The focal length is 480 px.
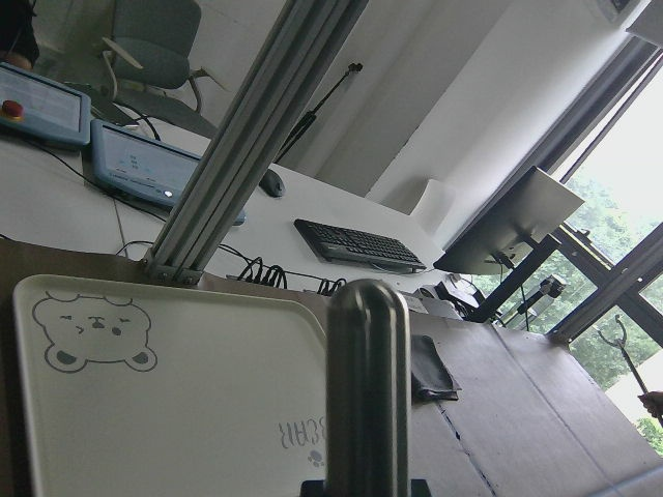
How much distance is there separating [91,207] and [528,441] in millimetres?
731

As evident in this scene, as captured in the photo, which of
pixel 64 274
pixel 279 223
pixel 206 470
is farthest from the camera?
pixel 279 223

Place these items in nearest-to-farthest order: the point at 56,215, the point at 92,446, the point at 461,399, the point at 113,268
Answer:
the point at 92,446
the point at 113,268
the point at 56,215
the point at 461,399

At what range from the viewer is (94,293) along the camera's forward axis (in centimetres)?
44.2

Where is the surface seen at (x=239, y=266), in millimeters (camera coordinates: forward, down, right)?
(740, 24, -142)

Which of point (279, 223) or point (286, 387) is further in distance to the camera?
point (279, 223)

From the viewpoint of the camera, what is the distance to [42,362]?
1.205ft

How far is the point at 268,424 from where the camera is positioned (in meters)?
0.461

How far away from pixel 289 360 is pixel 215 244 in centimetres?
15.4

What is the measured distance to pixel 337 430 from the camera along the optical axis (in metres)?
0.105

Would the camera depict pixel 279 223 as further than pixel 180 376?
Yes

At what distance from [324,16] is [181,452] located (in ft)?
1.317

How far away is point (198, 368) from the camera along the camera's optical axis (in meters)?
0.457

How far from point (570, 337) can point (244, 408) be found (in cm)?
104.4

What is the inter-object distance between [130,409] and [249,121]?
0.282 m

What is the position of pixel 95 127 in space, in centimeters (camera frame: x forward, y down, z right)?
(77.0, -19.8, -37.8)

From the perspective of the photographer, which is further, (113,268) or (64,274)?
(113,268)

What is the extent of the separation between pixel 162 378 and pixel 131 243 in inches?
10.30

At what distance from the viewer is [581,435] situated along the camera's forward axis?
2.893 feet

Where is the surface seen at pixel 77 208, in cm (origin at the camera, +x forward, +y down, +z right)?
(62.8, -5.6, -33.2)

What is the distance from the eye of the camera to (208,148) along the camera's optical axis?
0.491 metres

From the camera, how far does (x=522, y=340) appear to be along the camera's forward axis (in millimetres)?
1024

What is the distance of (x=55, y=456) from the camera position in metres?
0.329
